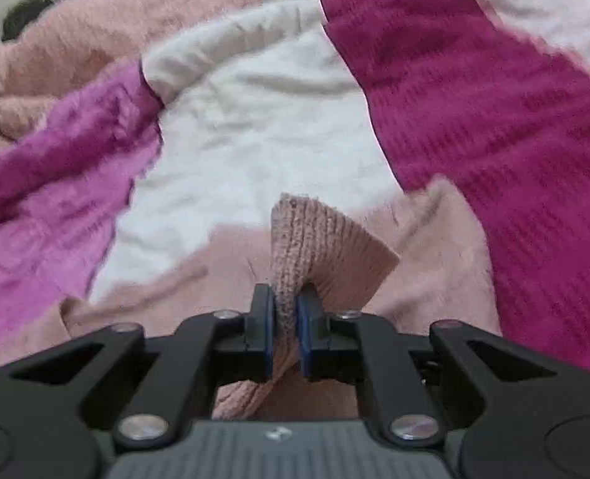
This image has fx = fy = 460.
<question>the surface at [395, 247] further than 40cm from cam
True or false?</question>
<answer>false</answer>
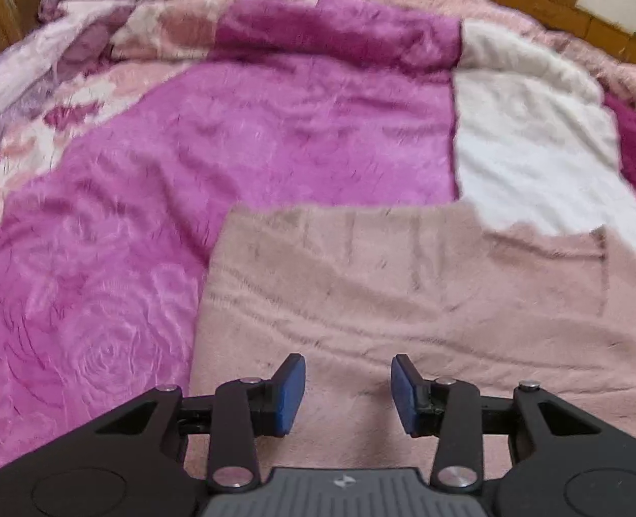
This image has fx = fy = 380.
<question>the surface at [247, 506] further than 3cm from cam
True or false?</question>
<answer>true</answer>
